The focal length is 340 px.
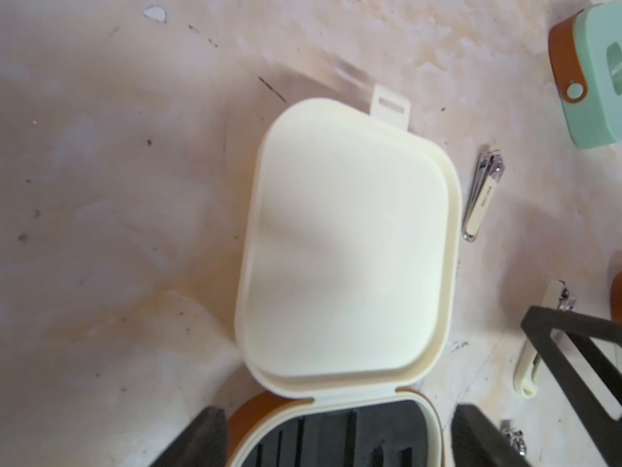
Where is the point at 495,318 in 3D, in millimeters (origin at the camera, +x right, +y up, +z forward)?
(121, -52, 212)

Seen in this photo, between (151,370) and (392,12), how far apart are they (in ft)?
0.635

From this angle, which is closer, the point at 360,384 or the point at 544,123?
the point at 360,384

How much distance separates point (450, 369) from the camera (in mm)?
188

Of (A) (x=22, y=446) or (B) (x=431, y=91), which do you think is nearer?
(A) (x=22, y=446)

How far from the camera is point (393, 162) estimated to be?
0.498 ft

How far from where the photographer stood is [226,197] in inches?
5.25

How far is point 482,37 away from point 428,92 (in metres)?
0.074

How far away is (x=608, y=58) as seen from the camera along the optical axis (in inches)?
10.19

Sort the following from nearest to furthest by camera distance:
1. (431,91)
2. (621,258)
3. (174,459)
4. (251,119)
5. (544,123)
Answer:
(174,459) → (251,119) → (431,91) → (544,123) → (621,258)

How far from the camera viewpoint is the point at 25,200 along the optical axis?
10.6 cm

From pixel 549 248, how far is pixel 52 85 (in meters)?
0.303

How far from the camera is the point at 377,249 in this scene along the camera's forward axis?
0.495 ft

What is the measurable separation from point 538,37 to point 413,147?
20.1cm

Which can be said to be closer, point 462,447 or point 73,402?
point 462,447

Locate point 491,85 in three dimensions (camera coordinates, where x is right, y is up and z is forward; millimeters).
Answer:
(124, 95, 222)

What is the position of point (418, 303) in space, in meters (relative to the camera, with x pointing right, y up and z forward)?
(0.053, -0.032, 0.162)

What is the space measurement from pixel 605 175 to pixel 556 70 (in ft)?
0.391

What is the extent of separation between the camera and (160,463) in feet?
0.244

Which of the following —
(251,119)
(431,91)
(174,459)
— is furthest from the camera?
(431,91)

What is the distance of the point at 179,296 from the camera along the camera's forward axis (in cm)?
12.4

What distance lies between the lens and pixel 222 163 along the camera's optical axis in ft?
0.437

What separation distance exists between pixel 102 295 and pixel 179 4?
10.0 centimetres
